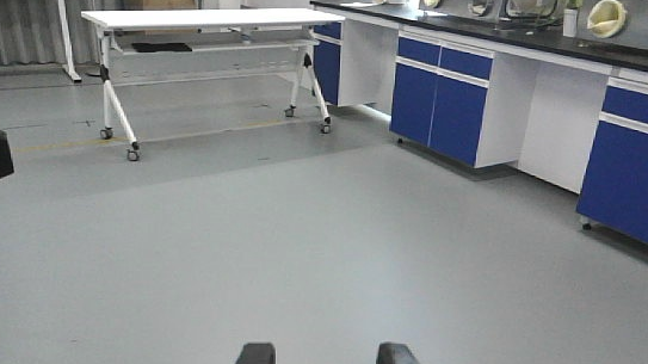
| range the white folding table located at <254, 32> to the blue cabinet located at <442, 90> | 1.240 metres. |
